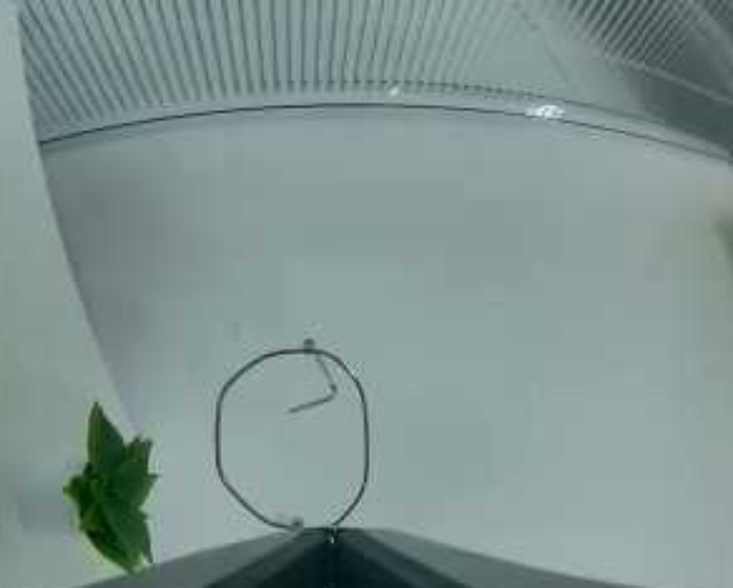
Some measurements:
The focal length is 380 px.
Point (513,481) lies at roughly 66.5 centimeters from the camera.
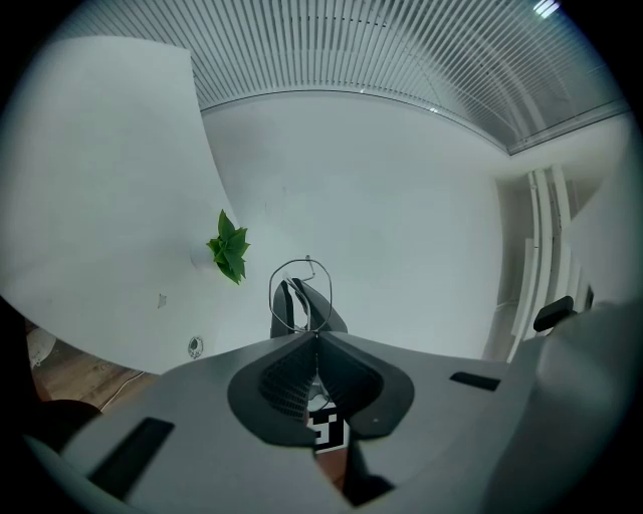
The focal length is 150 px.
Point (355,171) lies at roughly 59.7 centimeters from the camera.
